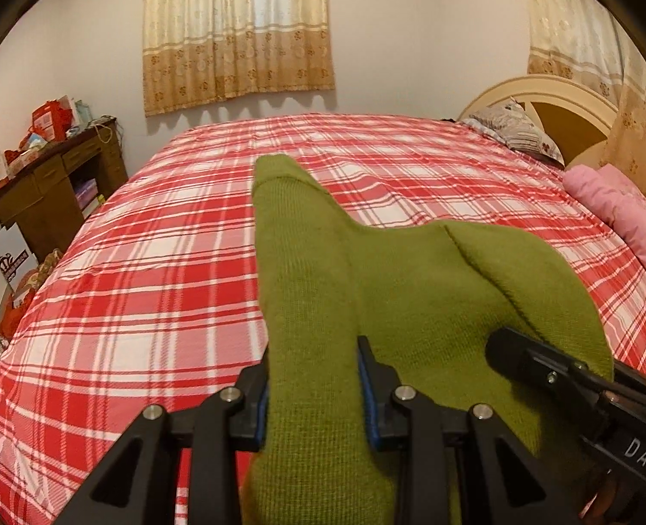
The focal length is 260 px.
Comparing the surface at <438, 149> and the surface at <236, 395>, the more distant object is the surface at <438, 149>.
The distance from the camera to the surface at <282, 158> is 0.190 meters.
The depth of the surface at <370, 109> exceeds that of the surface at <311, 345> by 1.845 meters.
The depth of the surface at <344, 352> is 0.092 meters.
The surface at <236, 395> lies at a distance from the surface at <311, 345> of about 0.032 meters.
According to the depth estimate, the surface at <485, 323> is 0.113 meters from the camera.
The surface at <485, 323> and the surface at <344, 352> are 0.078 meters apart.
